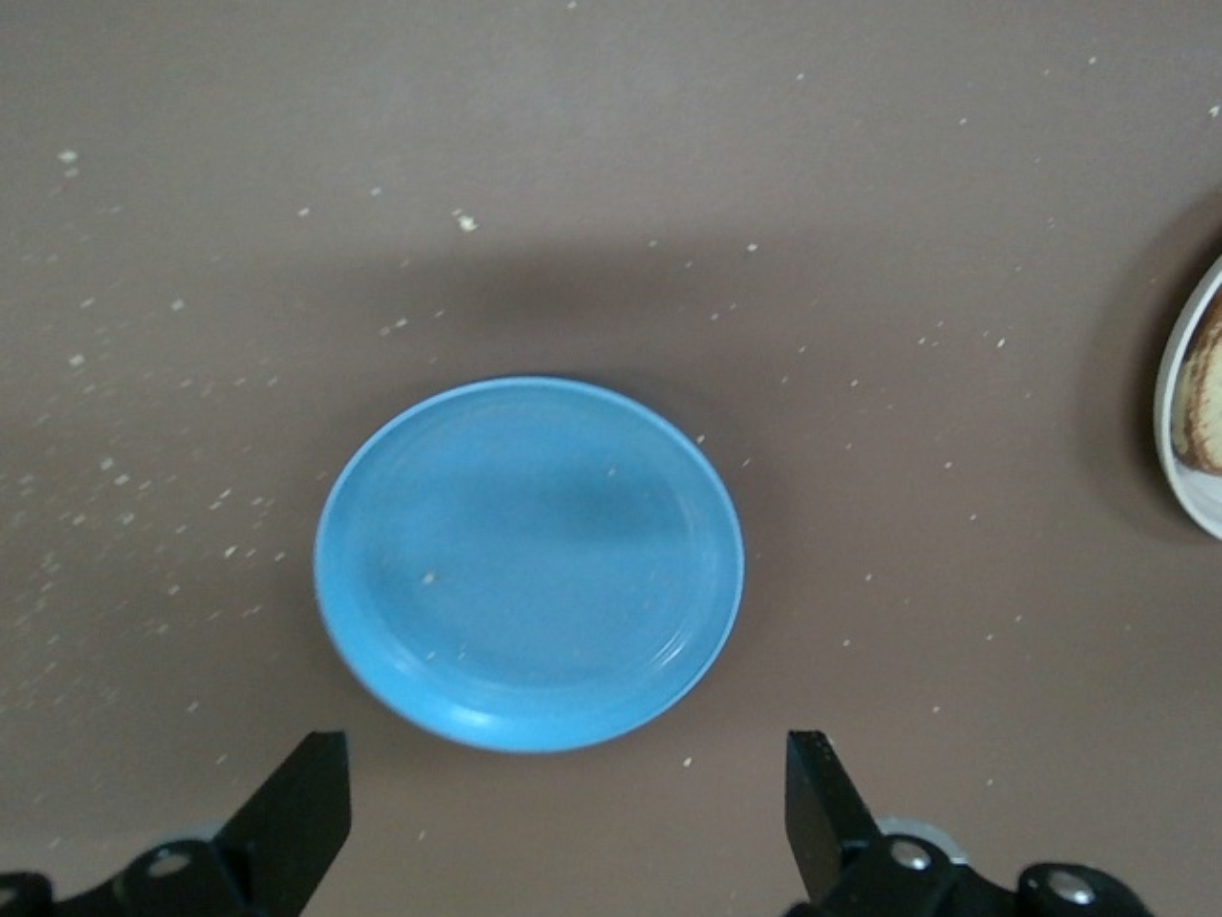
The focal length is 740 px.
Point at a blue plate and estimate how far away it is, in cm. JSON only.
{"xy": [527, 549], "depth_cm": 35.8}
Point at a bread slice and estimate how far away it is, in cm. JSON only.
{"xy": [1190, 438], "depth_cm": 35.5}
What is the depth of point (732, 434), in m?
0.35
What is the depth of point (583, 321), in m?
0.33
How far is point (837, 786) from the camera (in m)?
0.12
